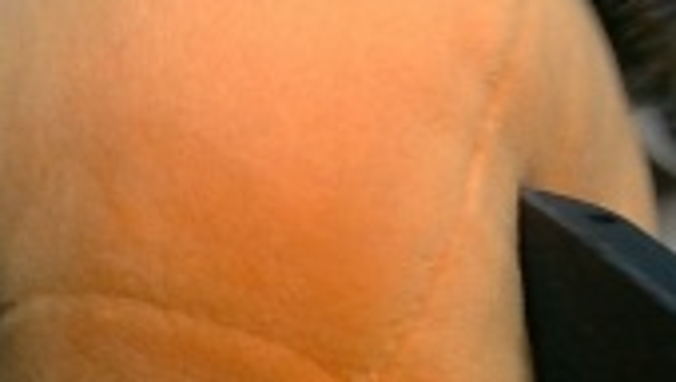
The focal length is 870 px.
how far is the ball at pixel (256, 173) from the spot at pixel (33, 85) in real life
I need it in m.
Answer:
0.027 m
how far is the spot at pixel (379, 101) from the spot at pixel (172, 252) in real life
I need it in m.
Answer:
0.025 m
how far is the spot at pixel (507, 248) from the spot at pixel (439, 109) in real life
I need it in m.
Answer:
0.016 m
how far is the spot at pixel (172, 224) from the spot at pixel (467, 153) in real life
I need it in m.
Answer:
0.031 m
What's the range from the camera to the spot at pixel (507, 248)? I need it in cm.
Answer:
9.3 cm
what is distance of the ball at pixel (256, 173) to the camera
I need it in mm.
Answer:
81 mm
